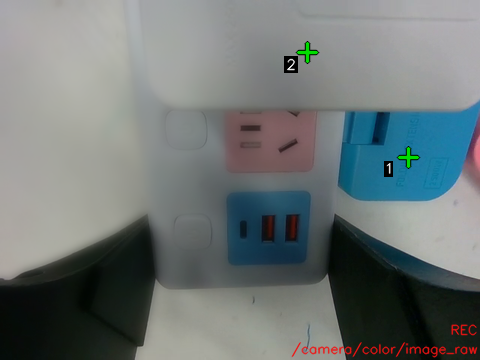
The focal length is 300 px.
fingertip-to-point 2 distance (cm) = 9.2
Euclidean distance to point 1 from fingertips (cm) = 8.1
